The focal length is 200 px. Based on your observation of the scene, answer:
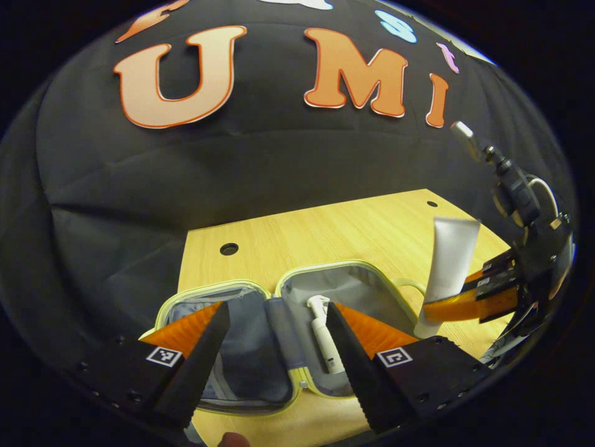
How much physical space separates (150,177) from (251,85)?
38.7 centimetres

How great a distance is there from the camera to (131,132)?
1.045ft

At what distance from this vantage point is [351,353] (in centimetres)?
8.9

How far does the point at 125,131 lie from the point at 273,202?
50.3cm

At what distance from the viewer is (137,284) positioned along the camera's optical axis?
0.571 meters

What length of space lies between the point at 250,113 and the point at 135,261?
2.249ft

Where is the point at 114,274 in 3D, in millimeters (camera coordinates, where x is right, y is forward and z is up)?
(-701, 496, -224)

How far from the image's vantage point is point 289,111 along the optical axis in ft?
1.450

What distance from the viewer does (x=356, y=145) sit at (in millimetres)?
538

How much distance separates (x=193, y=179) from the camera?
47.9cm

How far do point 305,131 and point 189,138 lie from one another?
1.007 feet

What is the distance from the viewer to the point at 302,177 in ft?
1.917

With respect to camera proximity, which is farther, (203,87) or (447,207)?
(447,207)

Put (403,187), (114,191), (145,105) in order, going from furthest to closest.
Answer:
(403,187) → (114,191) → (145,105)

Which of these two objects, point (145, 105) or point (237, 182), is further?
point (237, 182)

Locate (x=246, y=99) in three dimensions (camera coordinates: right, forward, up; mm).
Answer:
(-115, 384, 345)

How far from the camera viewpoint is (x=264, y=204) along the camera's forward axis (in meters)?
0.599

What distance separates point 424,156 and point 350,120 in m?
0.291

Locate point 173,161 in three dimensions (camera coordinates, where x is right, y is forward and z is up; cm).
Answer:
(-31.9, 42.3, 19.0)

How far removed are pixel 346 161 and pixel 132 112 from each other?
24.56 inches

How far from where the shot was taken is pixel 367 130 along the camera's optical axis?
1.639 feet

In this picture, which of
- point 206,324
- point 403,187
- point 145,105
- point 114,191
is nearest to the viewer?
point 206,324

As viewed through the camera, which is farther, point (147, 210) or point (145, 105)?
point (147, 210)
